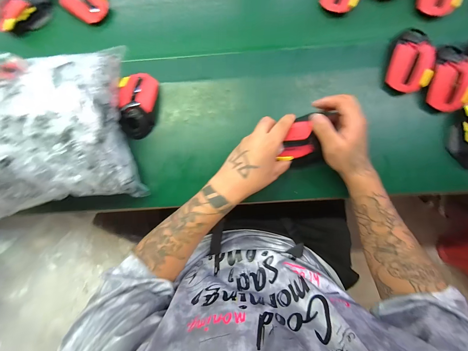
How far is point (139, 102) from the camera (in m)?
0.400
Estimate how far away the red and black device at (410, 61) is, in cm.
40.0
